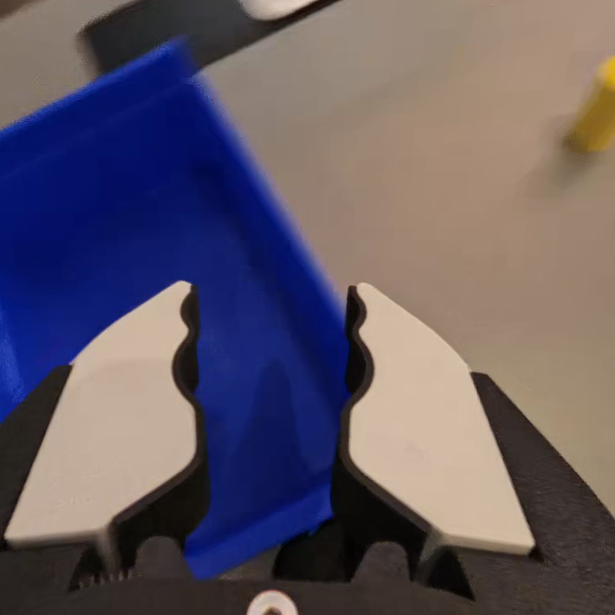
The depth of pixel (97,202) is 13.4 in.
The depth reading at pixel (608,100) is 11.7 in.
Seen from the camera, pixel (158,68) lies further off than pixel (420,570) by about 8.3 in.
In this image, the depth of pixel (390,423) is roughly 3.2 in.
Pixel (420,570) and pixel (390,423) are 0.9 in apart.
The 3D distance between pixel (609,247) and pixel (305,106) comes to 9.9 in.
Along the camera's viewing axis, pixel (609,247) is 12.5 in out.
